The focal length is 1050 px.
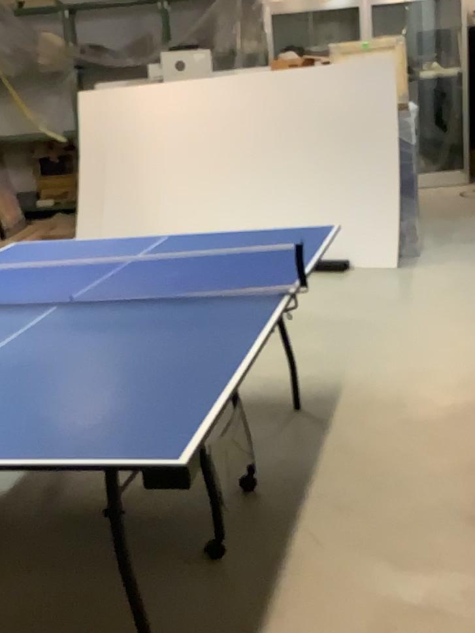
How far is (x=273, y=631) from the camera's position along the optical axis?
2744 mm

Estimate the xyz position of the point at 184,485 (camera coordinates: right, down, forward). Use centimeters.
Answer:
(-18, 57, 354)

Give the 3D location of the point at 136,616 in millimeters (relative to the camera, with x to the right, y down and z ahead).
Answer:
(-237, 703, 2433)

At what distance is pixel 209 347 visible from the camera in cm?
264

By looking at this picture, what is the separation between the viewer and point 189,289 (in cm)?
324

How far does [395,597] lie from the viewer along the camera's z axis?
9.42 ft

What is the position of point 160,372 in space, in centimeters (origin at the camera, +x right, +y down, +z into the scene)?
(-18, 13, 249)

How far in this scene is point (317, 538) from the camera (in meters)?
3.26

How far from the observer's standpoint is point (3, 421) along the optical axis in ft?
7.38

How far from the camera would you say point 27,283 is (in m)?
3.38

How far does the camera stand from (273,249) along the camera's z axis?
3.42 meters

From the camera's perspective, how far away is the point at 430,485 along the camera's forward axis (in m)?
3.61
